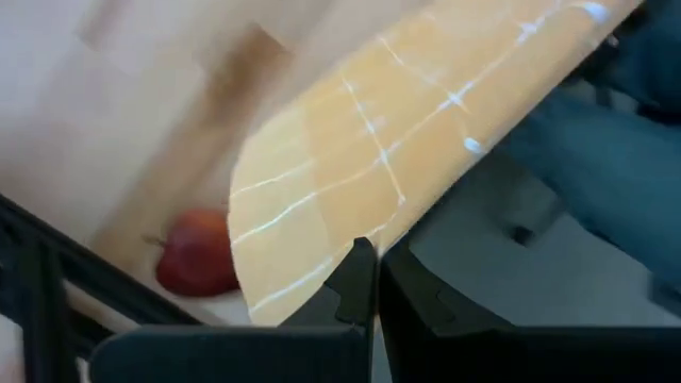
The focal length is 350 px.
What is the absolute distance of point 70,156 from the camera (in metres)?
0.28

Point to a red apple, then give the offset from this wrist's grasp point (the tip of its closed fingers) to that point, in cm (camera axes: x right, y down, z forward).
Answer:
(197, 253), offset (-11.9, 2.5, 14.6)

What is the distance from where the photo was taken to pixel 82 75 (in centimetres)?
26.3

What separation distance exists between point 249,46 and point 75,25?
12.9 cm

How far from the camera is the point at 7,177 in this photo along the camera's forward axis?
0.28 m

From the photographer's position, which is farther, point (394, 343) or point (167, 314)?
point (167, 314)

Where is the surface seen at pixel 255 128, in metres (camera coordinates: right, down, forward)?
(-0.071, -0.054, 0.278)

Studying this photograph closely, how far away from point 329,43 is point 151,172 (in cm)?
17.8

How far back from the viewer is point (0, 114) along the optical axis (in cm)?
26.6

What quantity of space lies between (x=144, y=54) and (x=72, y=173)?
4.53 inches

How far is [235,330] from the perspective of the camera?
3.5cm

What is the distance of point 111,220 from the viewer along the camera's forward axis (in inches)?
11.41

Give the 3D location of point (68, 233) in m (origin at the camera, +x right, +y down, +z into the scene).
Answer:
(-0.234, 0.033, 0.290)

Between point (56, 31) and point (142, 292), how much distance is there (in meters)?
0.21

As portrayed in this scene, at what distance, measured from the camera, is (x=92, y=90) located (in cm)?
26.6

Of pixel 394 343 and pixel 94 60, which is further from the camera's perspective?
pixel 94 60

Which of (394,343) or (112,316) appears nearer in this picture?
(394,343)

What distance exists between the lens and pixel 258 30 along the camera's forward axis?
262 mm
